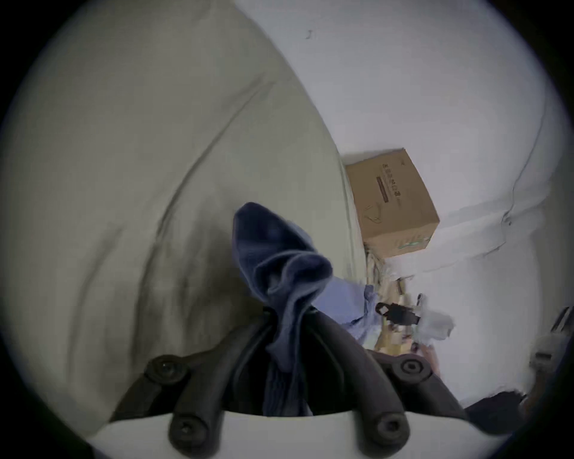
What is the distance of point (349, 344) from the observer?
0.058 m

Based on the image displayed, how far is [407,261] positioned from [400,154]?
218.9 centimetres

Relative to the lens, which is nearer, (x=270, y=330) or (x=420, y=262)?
(x=270, y=330)

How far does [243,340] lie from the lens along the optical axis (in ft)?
0.210

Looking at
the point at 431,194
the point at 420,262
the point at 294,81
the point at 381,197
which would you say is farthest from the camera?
the point at 420,262

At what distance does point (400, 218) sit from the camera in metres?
0.831

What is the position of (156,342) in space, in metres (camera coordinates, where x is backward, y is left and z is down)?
(-0.056, 0.066, 0.056)

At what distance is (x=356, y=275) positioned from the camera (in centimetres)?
51.4

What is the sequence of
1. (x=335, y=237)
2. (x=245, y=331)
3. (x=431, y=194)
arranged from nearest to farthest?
(x=245, y=331) < (x=335, y=237) < (x=431, y=194)

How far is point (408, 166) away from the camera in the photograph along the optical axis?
905 mm

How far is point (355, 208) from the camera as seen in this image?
96.0 cm

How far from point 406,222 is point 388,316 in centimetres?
66.9

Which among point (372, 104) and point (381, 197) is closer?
point (372, 104)

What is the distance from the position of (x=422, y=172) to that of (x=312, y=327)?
1667mm

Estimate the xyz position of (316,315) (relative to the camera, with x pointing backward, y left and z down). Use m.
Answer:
(-0.082, -0.016, 0.045)

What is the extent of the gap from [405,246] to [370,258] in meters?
0.408

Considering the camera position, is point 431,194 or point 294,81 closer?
point 294,81

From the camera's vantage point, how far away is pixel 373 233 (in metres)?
0.891

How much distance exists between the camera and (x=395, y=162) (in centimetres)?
97.0

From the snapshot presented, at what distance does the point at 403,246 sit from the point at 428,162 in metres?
0.765

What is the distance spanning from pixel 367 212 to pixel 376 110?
2.073ft

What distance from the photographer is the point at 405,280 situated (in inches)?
101.67

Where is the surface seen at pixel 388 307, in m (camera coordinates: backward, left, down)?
(-0.355, -0.258, 0.196)
